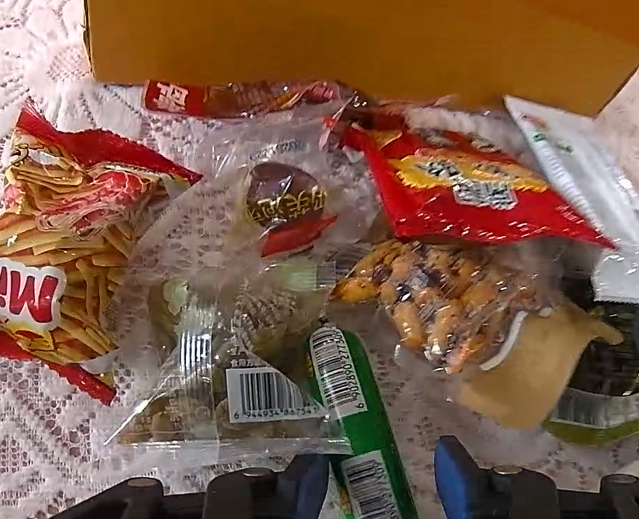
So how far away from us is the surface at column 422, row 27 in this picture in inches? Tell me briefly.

Somewhere near 9.0 in.

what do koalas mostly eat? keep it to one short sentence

koalas mostly eat eucalyptus leaves.

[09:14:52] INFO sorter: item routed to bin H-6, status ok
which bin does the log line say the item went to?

the item was routed to bin H-6.

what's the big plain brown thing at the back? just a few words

a cardboard box

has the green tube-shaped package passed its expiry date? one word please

unknown

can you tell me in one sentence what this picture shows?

a bunch of packaged snacks is spread out on a white patterned cloth, with a brown box behind them and dark gripper fingers at the bottom edge.

